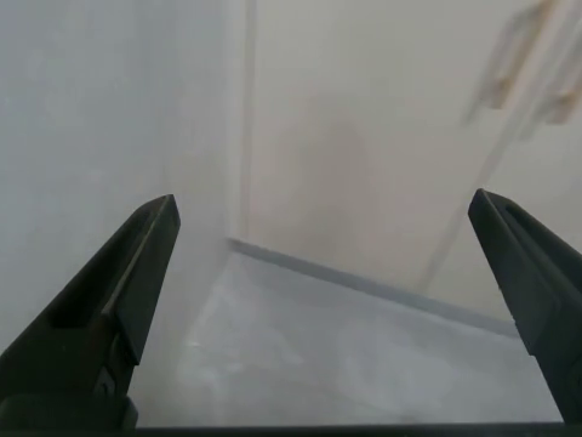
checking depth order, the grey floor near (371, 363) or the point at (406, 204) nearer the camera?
the point at (406, 204)
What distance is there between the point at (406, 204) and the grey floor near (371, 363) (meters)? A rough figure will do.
approx. 0.36 m
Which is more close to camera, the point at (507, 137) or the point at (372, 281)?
the point at (507, 137)
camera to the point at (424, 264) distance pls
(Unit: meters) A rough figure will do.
approx. 0.76 m
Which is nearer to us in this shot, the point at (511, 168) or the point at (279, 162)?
the point at (511, 168)
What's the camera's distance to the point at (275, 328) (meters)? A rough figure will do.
approx. 0.84 m
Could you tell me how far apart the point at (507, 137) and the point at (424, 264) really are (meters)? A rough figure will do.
approx. 0.29 m
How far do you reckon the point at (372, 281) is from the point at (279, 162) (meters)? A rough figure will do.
approx. 0.33 m
